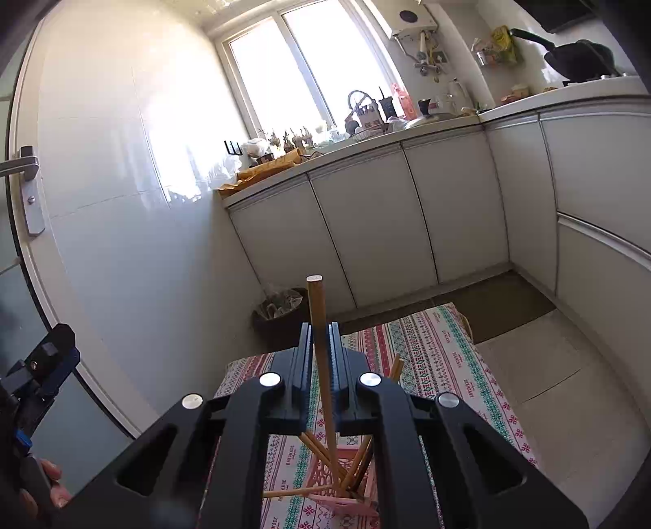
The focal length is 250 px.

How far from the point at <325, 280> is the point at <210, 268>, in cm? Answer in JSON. {"result_cm": 52.2}
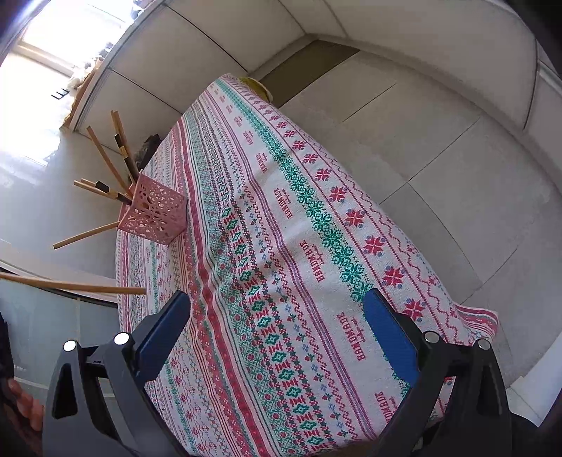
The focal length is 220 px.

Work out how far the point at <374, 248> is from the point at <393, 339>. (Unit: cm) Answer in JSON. {"result_cm": 8.9}
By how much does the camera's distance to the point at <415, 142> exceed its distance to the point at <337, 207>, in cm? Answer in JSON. {"result_cm": 27.2}
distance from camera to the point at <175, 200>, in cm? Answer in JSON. {"result_cm": 34.3}
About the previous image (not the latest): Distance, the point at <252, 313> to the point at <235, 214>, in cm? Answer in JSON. {"result_cm": 45.8}
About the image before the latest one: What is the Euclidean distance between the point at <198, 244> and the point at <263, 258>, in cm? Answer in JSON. {"result_cm": 36.7}
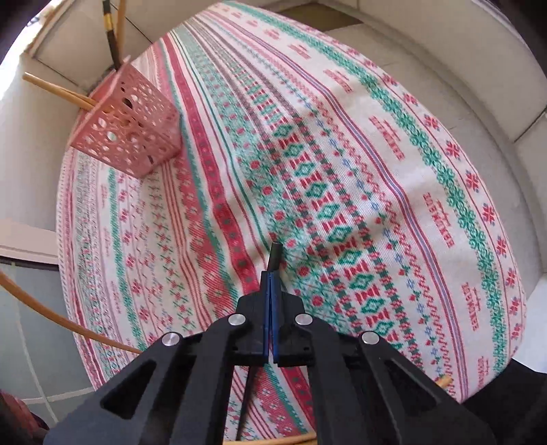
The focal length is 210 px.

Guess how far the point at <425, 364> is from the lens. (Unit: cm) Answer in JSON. {"result_cm": 8.7}
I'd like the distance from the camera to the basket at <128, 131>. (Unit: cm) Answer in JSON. {"result_cm": 12.7}
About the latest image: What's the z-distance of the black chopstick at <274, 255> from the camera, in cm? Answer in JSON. {"result_cm": 12.8}
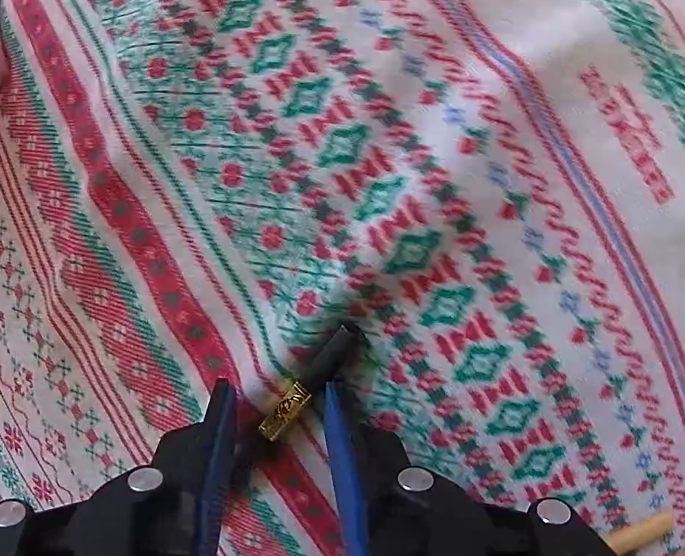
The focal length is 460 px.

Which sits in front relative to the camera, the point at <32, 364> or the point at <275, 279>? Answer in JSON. {"result": "point at <275, 279>"}
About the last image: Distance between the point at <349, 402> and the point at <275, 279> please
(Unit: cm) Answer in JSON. {"result_cm": 3.7}
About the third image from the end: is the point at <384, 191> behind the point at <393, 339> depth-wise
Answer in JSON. {"result": true}
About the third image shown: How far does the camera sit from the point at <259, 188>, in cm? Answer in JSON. {"result_cm": 14.4}
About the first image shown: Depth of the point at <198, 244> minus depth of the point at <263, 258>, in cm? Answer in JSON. {"result_cm": -31.7}
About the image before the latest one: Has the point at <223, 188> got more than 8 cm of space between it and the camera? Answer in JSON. {"result": true}
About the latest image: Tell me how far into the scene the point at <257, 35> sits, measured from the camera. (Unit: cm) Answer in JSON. {"result_cm": 11.0}
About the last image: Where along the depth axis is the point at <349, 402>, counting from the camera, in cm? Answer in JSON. {"result_cm": 11.0}
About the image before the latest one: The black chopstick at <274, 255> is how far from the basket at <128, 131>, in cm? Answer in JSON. {"result_cm": 14.8}
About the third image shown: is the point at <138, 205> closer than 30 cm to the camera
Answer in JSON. {"result": true}
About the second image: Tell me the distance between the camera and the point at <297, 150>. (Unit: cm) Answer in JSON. {"result_cm": 23.5}
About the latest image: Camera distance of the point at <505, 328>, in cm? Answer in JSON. {"result_cm": 10.5}
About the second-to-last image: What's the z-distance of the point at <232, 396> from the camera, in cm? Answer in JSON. {"result_cm": 12.2}
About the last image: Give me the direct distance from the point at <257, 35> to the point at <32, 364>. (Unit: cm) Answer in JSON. {"result_cm": 14.1}
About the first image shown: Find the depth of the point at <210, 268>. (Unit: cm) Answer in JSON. {"result_cm": 88.1}
